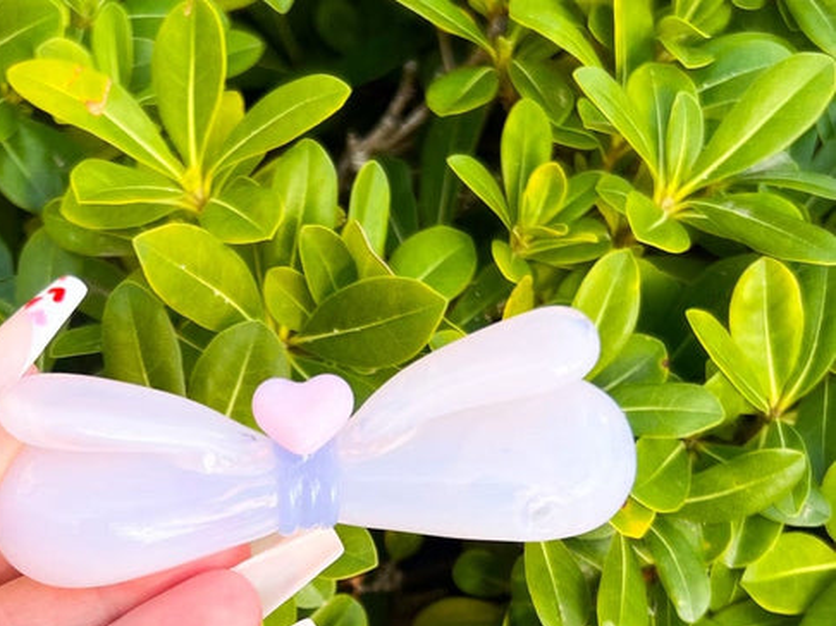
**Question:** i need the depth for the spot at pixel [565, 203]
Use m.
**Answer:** about 0.343 m

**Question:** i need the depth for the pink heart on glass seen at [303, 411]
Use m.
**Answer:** about 0.299 m

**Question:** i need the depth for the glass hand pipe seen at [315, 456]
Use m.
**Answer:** about 0.315 m

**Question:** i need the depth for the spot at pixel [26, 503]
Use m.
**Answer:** about 0.313 m

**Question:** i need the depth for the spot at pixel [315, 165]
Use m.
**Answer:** about 0.342 m

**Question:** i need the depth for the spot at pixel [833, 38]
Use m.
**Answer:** about 0.351 m

